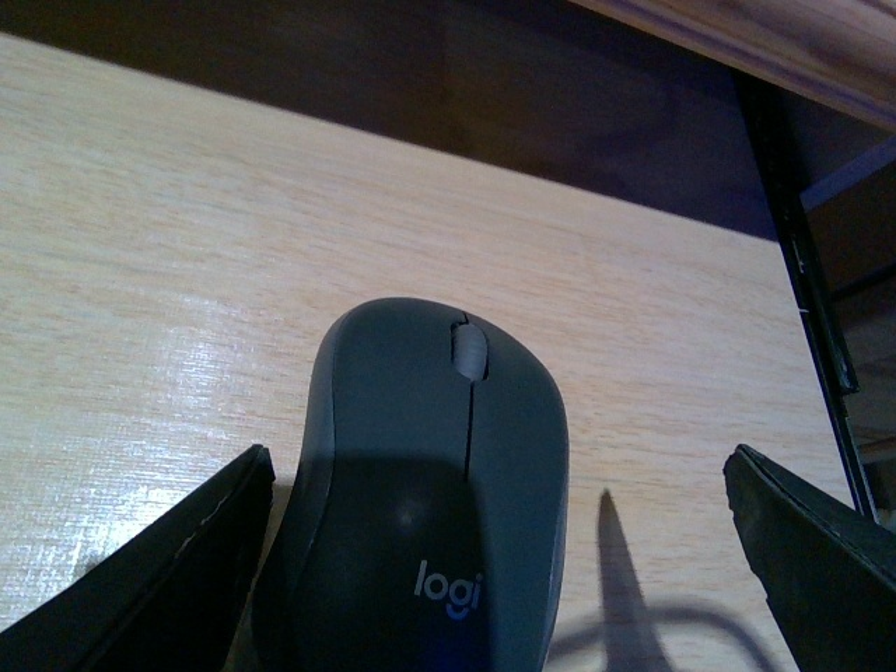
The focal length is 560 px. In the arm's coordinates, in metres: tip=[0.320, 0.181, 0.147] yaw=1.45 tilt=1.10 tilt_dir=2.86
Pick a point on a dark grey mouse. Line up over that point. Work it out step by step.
Dark grey mouse: pixel (422, 478)
Going straight down, the gripper lands at: (492, 467)
Offset right in the picture ≈ -0.014 m
Offset up in the picture ≈ -0.005 m
Picture right, in the arm's axes = (cos(yaw), sin(yaw)) = (cos(1.45), sin(1.45)) = (0.121, 0.993)
Picture up, in the arm's axes = (-sin(yaw), cos(yaw)) = (-0.993, 0.121)
Move = offset right · picture right + offset up · picture up = -0.014 · (0.121, 0.993) + (-0.005) · (-0.993, 0.121) = (0.003, -0.015) m
New position = tip + move = (0.320, 0.181) + (0.003, -0.015) = (0.323, 0.166) m
Distance to move = √(0.003² + (-0.015)²) = 0.015 m
Lined up to begin with (within 0.02 m)? 0.015 < 0.02, so yes
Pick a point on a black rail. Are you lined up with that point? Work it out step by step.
Black rail: pixel (805, 268)
Going straight down, the gripper lands at: (492, 467)
Offset right in the picture ≈ 0.146 m
Offset up in the picture ≈ 0.105 m
Picture right, in the arm's axes = (cos(yaw), sin(yaw)) = (cos(1.45), sin(1.45)) = (0.121, 0.993)
Picture up, in the arm's axes = (-sin(yaw), cos(yaw)) = (-0.993, 0.121)
Move = offset right · picture right + offset up · picture up = 0.146 · (0.121, 0.993) + 0.105 · (-0.993, 0.121) = (-0.087, 0.158) m
New position = tip + move = (0.320, 0.181) + (-0.087, 0.158) = (0.233, 0.339) m
Distance to move = √((-0.087)² + 0.158²) = 0.180 m
Lined up (within 0.02 m)? 0.180 ≥ 0.02, so no
